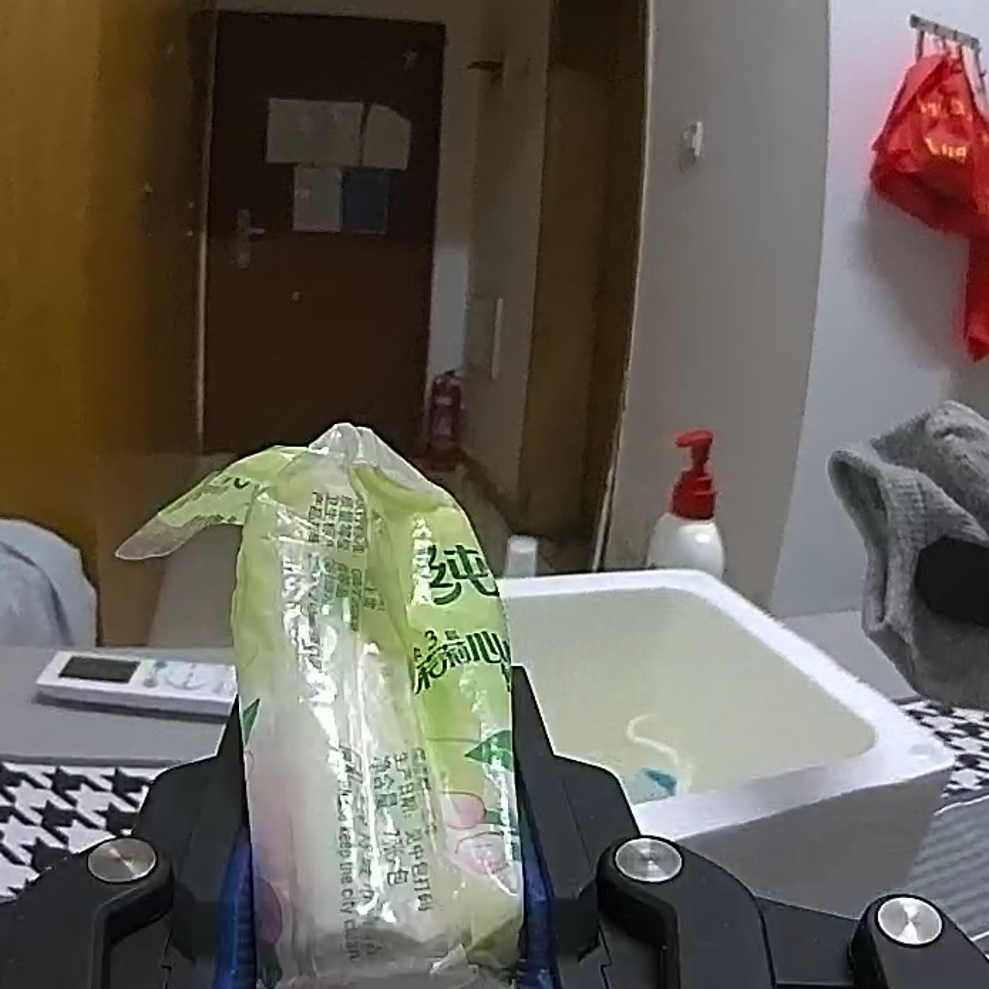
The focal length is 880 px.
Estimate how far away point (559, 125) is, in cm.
280.0
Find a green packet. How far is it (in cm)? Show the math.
Pixel: (374, 729)
Endpoints: (244, 753), (509, 688)
Apparent size = sqrt((509 - 244)^2 + (753 - 688)^2) = 273 px
True size: about 3.1 cm
Depth = focal length * true size / apparent size = 880 * 3.1 / 273 = 10.0 cm
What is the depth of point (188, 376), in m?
3.400
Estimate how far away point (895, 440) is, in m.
0.201
